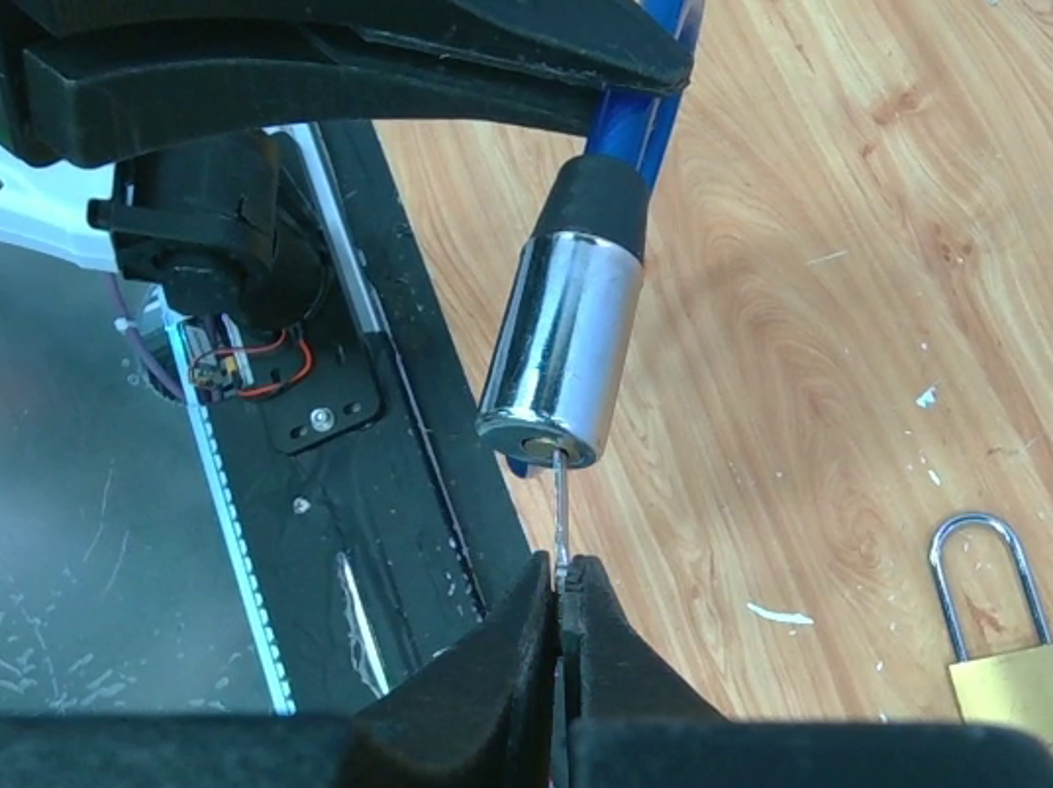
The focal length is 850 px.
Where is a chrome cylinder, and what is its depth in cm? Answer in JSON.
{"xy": [559, 351], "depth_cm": 14.8}
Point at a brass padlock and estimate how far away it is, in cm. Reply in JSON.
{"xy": [1016, 687], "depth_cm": 39.9}
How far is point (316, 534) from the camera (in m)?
0.483
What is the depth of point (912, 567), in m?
0.429
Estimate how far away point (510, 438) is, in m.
0.150
